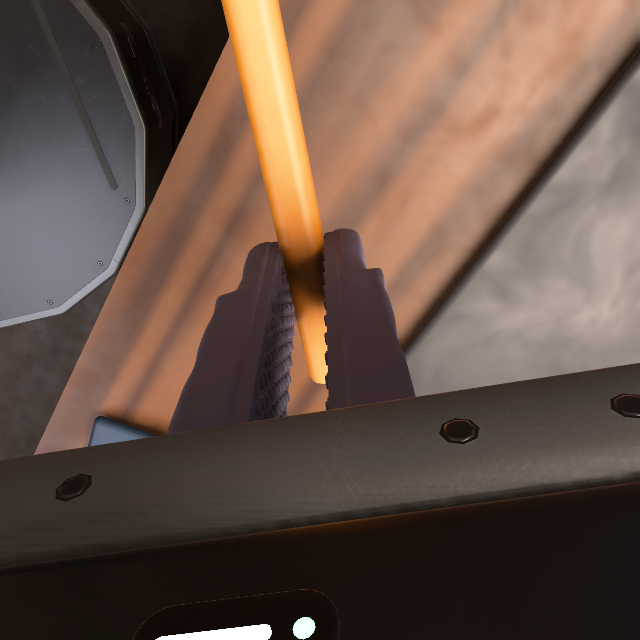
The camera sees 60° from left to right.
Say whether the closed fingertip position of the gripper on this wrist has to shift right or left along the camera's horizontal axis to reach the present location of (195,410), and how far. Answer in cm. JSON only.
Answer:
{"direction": "left", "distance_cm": 1.9}

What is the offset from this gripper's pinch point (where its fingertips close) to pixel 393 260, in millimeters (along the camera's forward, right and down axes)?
(117, 44, -16)

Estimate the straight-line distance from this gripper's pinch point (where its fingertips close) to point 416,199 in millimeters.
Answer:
123

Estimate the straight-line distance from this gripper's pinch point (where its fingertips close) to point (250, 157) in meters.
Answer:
0.115

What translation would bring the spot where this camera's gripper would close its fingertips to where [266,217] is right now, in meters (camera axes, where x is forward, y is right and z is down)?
(0.105, -0.025, -0.037)

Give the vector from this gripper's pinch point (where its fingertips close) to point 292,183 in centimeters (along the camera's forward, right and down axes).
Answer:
(-2.8, -0.4, -2.2)

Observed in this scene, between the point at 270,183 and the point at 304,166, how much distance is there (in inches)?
0.43

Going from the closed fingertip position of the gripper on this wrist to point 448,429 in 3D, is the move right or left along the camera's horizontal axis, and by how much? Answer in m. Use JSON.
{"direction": "right", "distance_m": 0.019}

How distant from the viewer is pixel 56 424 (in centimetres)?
35.4

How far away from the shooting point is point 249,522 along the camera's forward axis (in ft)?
0.202

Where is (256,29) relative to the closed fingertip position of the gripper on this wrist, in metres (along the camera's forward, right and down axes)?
(-0.046, -0.012, -0.056)

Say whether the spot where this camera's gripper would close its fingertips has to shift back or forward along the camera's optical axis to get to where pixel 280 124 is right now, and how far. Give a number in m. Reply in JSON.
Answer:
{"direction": "back", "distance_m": 0.035}

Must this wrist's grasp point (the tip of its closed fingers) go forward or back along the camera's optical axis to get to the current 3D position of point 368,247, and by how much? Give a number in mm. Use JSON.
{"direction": "forward", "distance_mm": 113}

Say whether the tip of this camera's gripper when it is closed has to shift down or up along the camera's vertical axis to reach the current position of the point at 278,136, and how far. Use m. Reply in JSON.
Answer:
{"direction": "up", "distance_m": 0.033}

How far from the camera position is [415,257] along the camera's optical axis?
0.986ft

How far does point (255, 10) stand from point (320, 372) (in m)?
0.109

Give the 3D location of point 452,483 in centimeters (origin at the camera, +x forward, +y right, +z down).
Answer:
(6.1, 1.5, 1.8)

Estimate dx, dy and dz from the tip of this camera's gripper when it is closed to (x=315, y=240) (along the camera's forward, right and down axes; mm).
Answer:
(-18, 2, -7)

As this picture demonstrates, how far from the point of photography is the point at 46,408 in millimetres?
1264
